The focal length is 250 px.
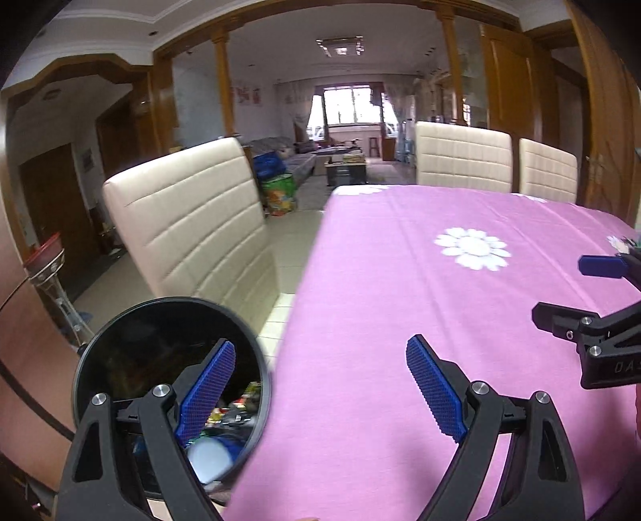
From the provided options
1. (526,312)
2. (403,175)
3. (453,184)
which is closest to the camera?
(526,312)

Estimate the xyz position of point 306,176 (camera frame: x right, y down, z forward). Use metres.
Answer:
(-0.247, -1.612, 3.932)

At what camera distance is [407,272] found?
300 mm

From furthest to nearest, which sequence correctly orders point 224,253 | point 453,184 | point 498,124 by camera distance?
point 498,124 > point 453,184 > point 224,253

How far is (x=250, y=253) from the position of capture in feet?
1.982

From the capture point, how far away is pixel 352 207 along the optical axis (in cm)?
51.7

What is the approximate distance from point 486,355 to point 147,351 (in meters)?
0.378

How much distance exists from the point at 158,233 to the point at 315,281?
25.9 centimetres

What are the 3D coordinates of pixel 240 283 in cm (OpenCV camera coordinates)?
(-18.9, 2.6, 56.3)

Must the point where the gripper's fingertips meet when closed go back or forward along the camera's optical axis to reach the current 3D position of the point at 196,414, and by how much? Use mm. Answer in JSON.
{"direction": "back", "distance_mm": 63}

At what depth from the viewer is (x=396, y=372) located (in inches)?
7.31

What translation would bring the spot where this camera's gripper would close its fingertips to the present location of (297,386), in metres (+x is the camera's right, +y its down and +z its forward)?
(-0.019, 0.058, 0.056)

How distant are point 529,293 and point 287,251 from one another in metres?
1.910

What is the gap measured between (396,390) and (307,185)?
12.900ft

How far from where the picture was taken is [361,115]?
480.3 centimetres

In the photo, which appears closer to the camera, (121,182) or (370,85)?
(121,182)

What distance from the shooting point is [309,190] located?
3554 mm

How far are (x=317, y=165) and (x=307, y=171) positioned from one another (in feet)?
2.087

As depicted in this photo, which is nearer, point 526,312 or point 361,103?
point 526,312

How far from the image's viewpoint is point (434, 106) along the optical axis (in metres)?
3.414

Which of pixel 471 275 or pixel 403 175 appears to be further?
pixel 403 175

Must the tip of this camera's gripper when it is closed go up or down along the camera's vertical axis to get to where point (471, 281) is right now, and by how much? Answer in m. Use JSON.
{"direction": "up", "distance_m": 0.024}

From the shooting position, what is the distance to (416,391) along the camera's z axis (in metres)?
0.167

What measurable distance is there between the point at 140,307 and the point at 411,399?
0.295 m

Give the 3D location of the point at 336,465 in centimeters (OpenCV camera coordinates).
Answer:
(1.1, 12.8, 12.8)

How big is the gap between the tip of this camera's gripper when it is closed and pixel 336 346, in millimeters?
95

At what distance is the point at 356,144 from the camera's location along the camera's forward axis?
5121 mm
